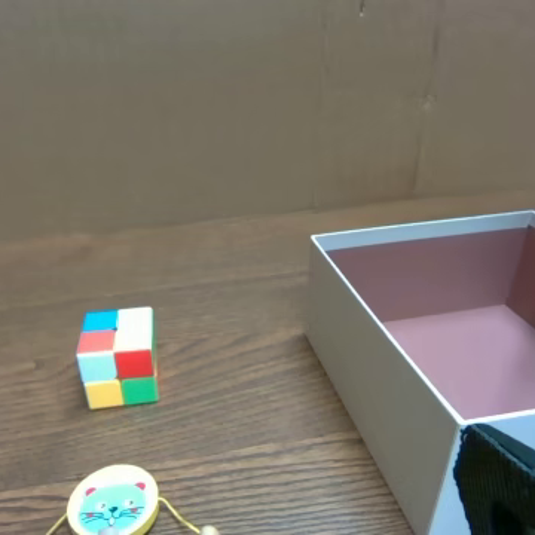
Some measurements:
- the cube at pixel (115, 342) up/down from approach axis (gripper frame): down: 4.5in
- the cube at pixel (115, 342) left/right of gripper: left
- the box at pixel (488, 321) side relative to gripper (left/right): right
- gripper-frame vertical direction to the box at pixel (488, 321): down
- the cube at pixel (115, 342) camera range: 12.7in
